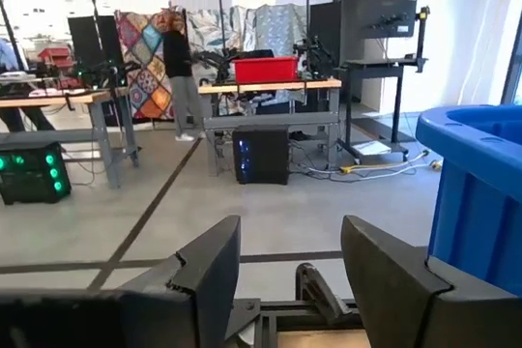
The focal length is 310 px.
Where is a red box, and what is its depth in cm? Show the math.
Location: (275, 69)
Edge pixels: (235, 71), (296, 68)
Span in pixels = √((296 - 235)² + (71 - 68)²) = 61 px
Physical span ≈ 51.9 cm
Distance from the camera = focal length × physical span / span in pixels = 310 × 51.9 / 61 = 263.8 cm
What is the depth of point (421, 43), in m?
2.620
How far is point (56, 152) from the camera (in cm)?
254.6
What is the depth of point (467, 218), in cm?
27.4
